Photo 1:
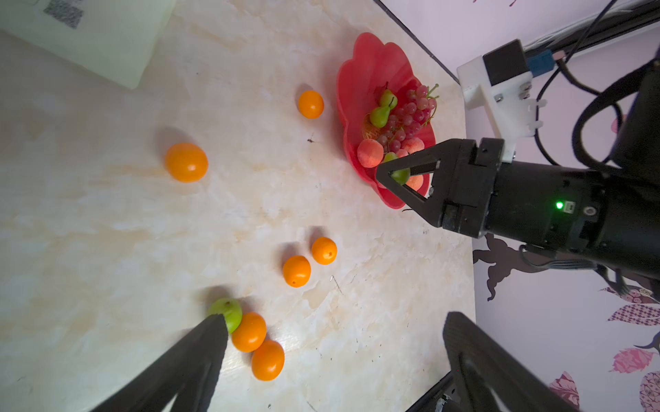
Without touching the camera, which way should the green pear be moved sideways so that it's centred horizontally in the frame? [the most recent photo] right
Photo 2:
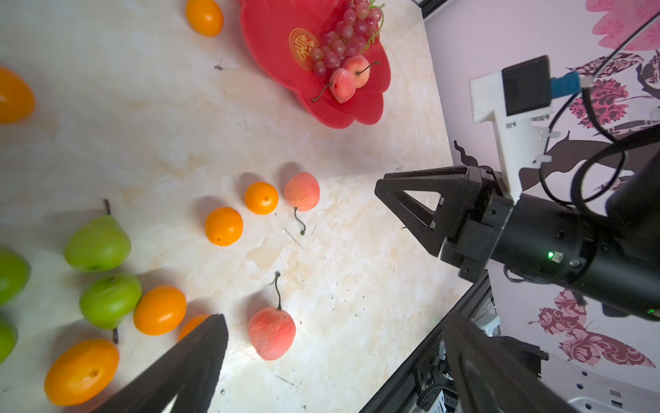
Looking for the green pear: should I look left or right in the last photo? left
